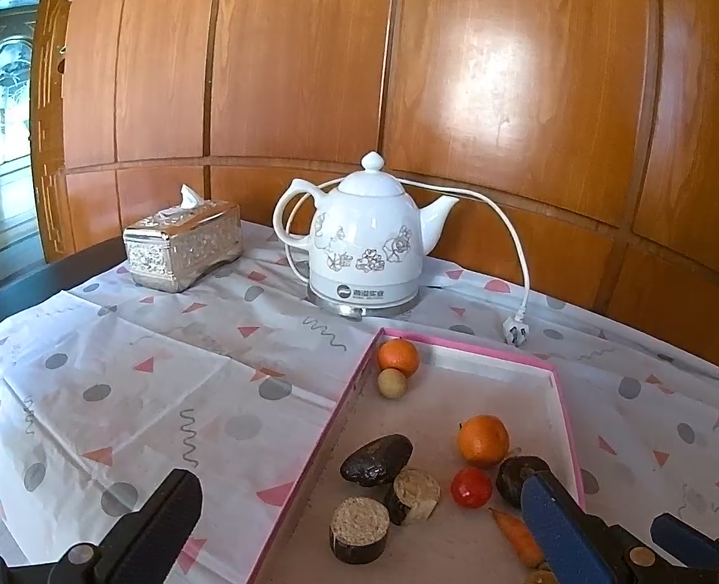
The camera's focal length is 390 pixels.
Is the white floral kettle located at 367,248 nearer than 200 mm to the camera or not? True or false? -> False.
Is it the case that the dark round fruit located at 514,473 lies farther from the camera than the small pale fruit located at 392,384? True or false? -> False.
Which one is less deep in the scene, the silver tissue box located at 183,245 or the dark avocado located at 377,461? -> dark avocado
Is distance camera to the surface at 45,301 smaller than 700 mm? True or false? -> True.
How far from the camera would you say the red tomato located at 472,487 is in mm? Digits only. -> 217
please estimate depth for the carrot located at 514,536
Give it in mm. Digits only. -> 191
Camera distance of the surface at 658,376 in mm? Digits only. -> 404
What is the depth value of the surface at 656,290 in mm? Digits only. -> 453
